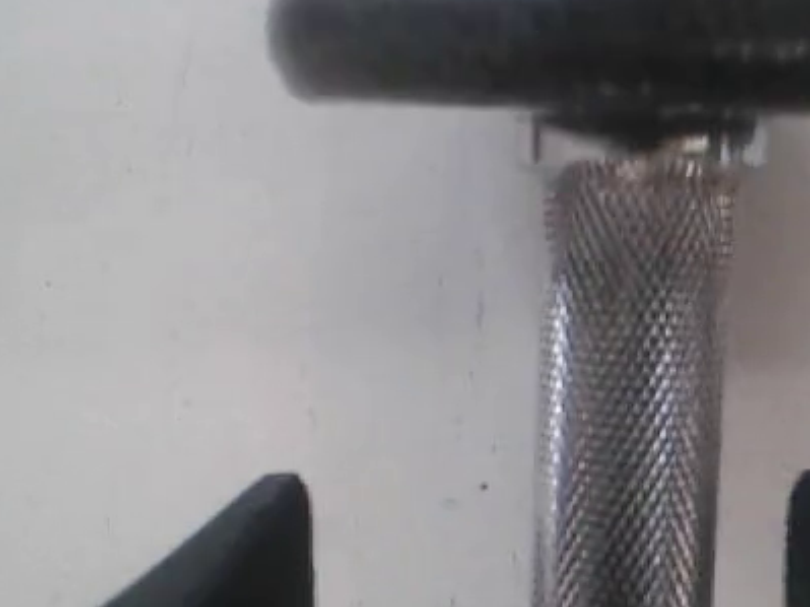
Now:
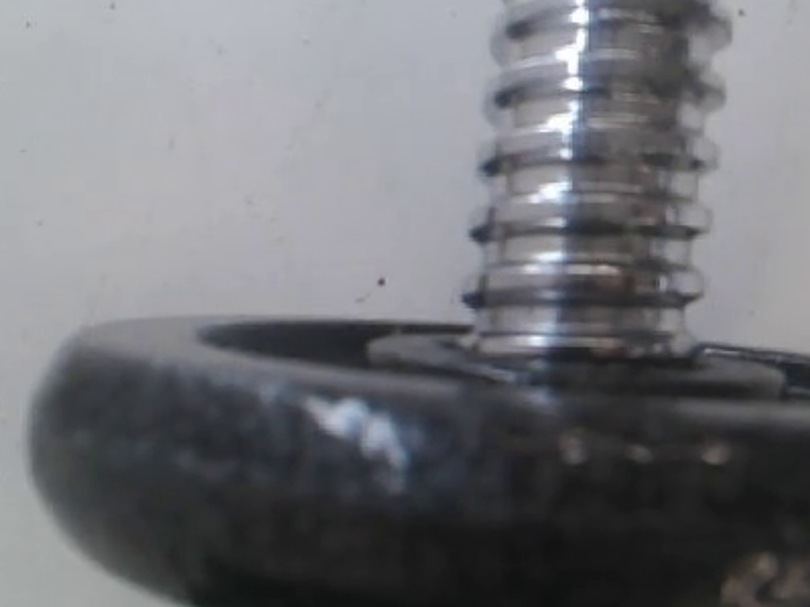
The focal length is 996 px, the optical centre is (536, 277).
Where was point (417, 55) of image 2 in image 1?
out of view
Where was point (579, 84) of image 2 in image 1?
out of view
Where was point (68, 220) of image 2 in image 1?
out of view
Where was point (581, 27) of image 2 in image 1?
out of view
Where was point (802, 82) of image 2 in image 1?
out of view
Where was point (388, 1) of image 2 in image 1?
out of view
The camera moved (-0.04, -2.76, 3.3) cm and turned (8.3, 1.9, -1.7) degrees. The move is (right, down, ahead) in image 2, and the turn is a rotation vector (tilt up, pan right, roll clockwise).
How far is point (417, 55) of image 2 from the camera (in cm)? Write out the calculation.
Match in image 1: out of view, so can't triangulate
Estimated depth ≈ 14.3 cm
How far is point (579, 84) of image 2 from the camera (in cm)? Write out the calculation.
Match in image 1: out of view, so can't triangulate
Estimated depth ≈ 8.8 cm
